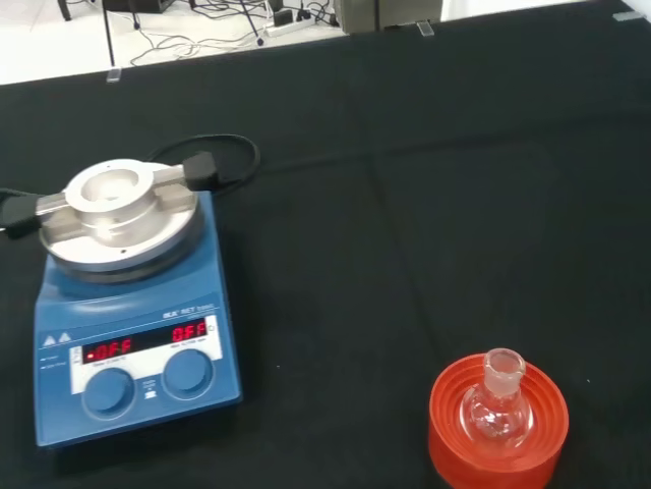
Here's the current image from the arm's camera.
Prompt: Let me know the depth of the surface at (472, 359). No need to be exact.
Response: 470 millimetres

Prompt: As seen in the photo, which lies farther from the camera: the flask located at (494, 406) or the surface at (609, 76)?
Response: the surface at (609, 76)

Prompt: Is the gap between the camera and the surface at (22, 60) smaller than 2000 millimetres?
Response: nope

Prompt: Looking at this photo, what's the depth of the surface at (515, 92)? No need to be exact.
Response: 846 millimetres

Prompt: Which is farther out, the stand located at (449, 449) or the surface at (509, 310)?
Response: the surface at (509, 310)

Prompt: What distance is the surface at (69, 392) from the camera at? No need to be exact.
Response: 491 millimetres

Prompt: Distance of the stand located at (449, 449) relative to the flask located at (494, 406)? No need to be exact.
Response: 43 millimetres

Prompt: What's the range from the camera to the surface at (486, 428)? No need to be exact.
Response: 434 millimetres

